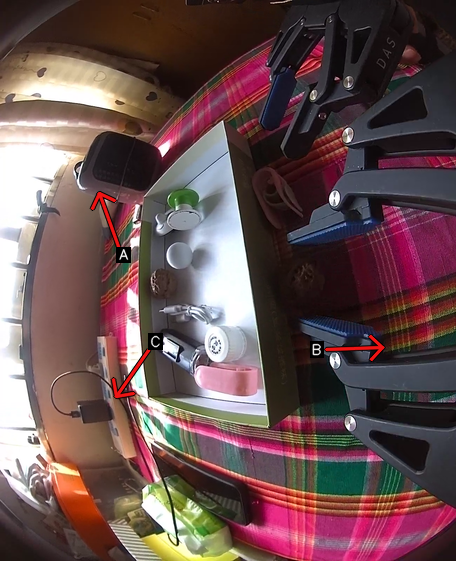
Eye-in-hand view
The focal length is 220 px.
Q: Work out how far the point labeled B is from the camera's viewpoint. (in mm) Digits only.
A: 65
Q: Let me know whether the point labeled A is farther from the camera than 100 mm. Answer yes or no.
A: Yes.
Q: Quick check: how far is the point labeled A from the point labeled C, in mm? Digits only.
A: 342
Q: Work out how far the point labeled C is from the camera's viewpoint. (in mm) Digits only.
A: 305
